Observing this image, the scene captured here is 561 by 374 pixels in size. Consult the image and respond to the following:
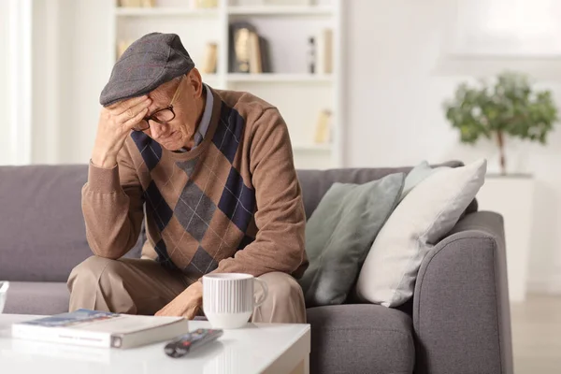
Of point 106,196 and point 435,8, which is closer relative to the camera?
point 106,196

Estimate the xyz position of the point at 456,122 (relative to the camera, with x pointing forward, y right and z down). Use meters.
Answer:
(4.82, 1.00, -0.37)

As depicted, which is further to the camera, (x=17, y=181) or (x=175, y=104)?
(x=17, y=181)

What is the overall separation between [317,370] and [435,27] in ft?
12.0

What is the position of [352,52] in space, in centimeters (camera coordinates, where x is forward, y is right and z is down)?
(529, 45, -84)

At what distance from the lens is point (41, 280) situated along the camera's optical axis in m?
2.66

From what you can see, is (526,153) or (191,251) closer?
(191,251)

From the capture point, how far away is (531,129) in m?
4.96

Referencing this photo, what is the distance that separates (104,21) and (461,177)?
3.92m

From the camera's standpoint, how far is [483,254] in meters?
1.91

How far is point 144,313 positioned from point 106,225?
0.76 feet

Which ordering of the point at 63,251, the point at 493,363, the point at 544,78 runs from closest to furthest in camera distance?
the point at 493,363, the point at 63,251, the point at 544,78

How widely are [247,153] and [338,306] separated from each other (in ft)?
1.43

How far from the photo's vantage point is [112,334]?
1399 mm

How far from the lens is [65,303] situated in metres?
2.30

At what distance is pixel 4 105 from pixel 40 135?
1.09 feet

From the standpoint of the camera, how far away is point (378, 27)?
17.3ft

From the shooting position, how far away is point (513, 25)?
5.15 metres

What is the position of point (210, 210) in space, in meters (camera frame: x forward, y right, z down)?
(2.07, -0.17, 0.06)

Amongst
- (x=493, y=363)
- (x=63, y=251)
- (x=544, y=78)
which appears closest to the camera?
(x=493, y=363)

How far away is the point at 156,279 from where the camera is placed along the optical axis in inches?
82.1

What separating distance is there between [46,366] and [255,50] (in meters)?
4.06

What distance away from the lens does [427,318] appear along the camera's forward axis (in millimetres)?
1956
